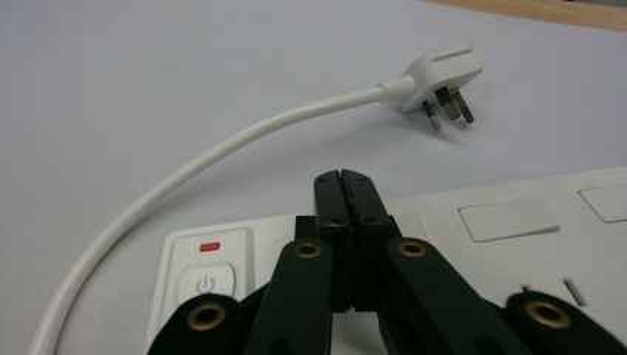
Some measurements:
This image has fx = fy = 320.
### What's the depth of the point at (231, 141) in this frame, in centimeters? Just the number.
14.6

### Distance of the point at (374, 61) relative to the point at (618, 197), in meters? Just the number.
0.155

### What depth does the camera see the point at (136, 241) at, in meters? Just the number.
0.144

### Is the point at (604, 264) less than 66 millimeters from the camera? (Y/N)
N

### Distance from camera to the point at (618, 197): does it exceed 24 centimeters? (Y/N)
N

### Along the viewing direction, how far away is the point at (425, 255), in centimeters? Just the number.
6.7

